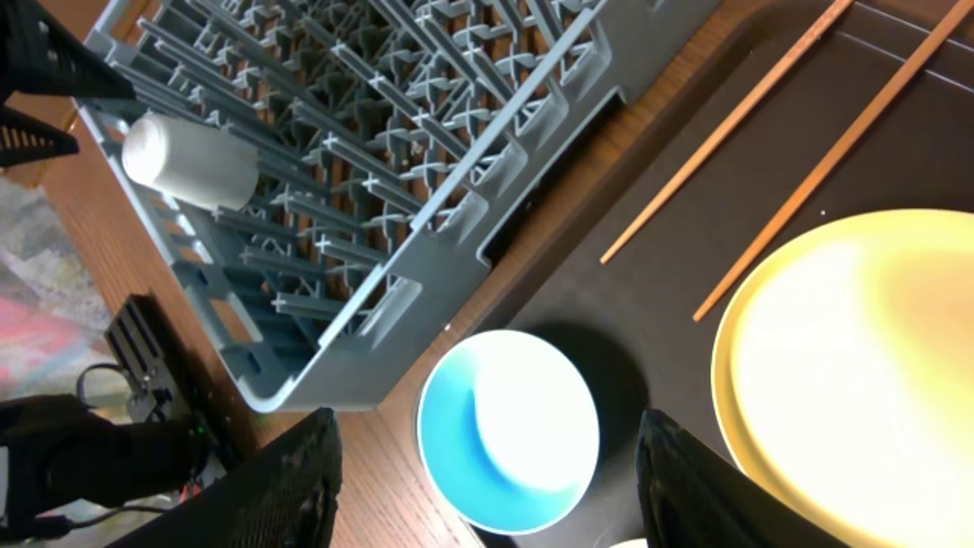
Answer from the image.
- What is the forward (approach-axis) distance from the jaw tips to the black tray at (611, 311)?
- 21.8 centimetres.
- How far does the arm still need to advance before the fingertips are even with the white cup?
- 31.9 centimetres.
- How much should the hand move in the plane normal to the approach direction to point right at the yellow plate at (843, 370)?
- Right: 19.7 centimetres and down: 9.0 centimetres.
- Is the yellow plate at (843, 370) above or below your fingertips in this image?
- Above.
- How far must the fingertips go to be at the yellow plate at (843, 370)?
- 26.4 centimetres.
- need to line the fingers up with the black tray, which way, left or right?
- Right.
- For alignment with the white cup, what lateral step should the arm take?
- Left: 24.0 centimetres.
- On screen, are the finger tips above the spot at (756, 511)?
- Yes.
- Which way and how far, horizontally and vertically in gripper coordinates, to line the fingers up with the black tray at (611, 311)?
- Right: 8.4 centimetres and down: 9.0 centimetres.
